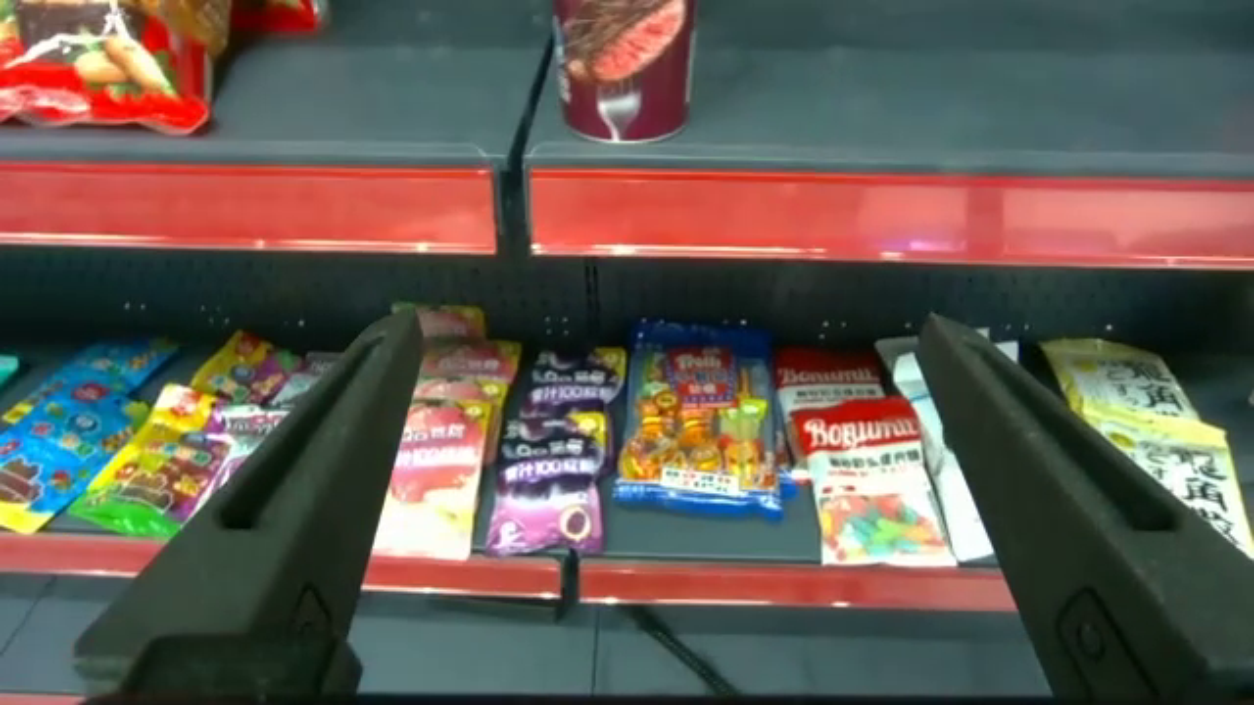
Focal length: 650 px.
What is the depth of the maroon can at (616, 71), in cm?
29.8
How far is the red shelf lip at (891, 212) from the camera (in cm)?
29.5
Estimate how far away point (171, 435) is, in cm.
69.5
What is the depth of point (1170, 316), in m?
0.73
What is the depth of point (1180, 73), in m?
0.36
